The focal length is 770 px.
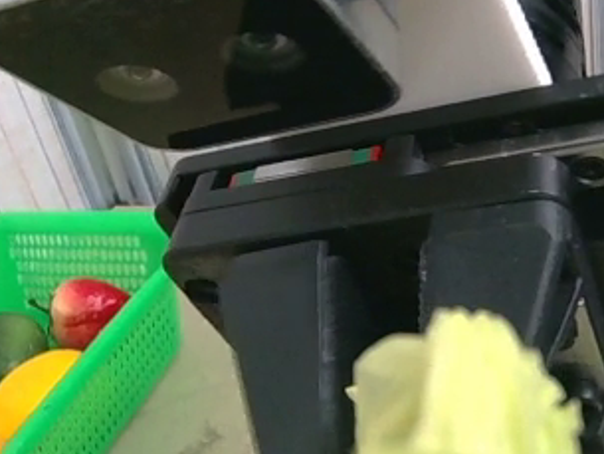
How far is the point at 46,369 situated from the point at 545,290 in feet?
1.64

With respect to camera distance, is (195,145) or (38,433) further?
(38,433)

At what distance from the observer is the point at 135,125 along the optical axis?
0.363 ft

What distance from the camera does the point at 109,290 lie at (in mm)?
639

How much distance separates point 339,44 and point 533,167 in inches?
1.51

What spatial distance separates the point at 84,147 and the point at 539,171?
842mm

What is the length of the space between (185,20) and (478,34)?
0.177 ft

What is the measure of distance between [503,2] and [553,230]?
3.8 centimetres

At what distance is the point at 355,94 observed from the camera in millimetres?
102

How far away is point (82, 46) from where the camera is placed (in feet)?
0.30

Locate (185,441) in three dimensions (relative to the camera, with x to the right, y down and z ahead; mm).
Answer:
(-78, 146, 549)

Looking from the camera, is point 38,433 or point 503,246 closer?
point 503,246

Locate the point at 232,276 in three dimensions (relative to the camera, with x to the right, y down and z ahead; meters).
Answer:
(-0.011, 0.008, 0.131)

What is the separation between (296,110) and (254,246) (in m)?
0.03

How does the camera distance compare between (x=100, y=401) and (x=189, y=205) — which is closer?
(x=189, y=205)

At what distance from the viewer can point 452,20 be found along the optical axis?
0.391ft

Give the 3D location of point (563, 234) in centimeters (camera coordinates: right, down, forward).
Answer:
(3.6, 0.1, 10.3)

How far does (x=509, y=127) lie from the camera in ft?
0.41

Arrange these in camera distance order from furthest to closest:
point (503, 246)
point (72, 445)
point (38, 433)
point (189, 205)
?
point (72, 445) > point (38, 433) > point (189, 205) > point (503, 246)

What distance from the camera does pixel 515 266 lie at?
4.05 inches

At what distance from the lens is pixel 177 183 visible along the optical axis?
152mm

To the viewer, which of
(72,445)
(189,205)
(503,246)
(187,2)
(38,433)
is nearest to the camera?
(187,2)

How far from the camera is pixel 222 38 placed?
89mm
